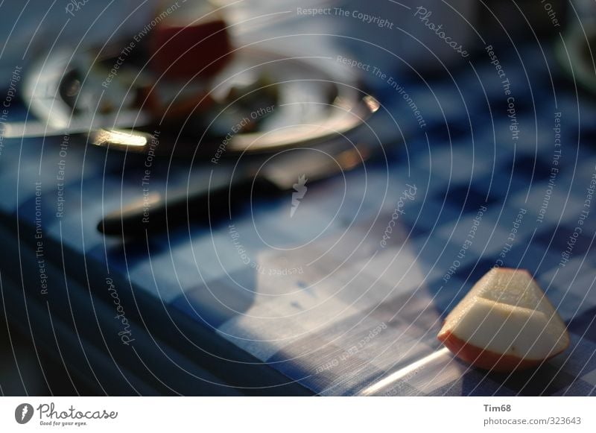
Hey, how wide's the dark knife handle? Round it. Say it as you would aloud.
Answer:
two centimetres
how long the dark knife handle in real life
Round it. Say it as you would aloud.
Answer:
ten centimetres
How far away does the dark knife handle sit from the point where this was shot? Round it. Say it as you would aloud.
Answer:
seventy centimetres
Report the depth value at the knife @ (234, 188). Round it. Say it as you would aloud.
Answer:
seventy-one centimetres
